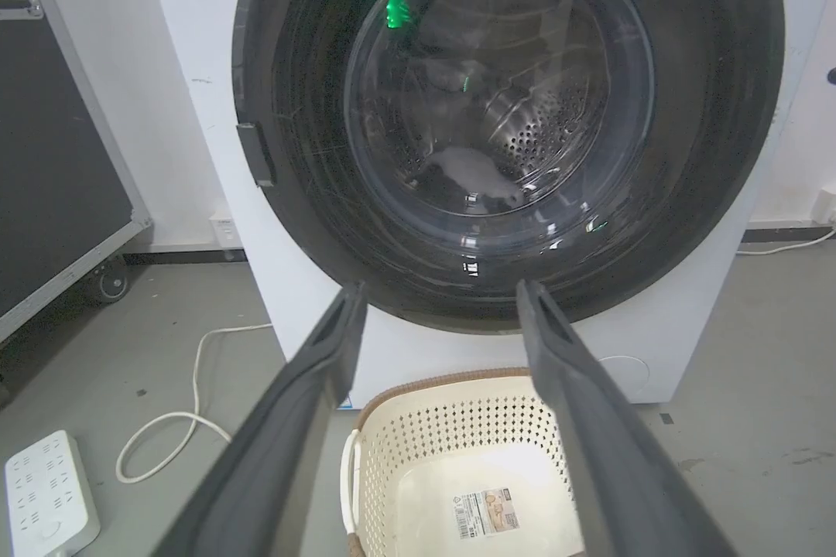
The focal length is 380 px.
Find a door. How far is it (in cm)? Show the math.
Position in the image: (728, 155)
Opposite edges: (250, 167), (752, 167)
Span in the image = 752 - 250 = 502 px
Real span ≈ 48.1 cm
Depth = focal length * real span / span in the image = 380 * 48.1 / 502 = 36.4 cm
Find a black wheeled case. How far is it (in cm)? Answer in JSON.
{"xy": [30, 155], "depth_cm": 73.4}
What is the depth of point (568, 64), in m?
0.381
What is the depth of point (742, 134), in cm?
32.8
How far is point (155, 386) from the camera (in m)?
0.742
